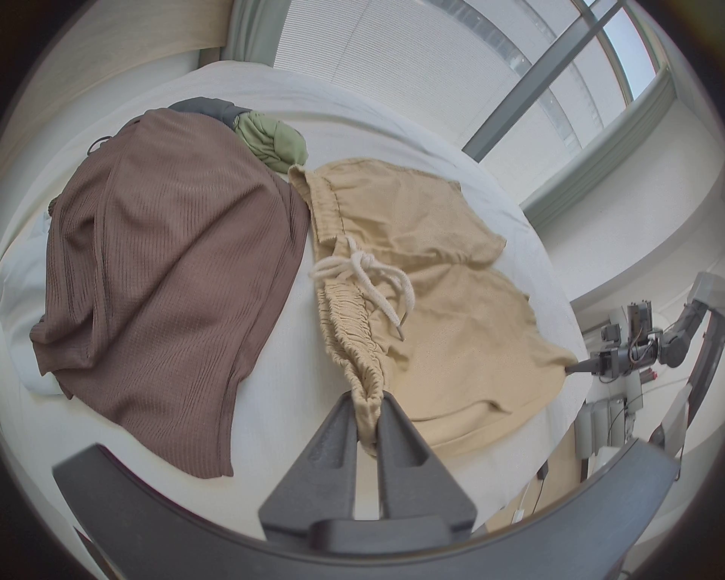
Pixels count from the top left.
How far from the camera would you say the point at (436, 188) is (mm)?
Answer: 406 mm.
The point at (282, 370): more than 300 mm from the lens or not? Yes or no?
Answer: No.
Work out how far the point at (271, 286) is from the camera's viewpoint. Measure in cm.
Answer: 15.7 cm.
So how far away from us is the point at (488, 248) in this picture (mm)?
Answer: 349 mm.
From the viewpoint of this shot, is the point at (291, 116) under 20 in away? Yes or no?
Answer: Yes.
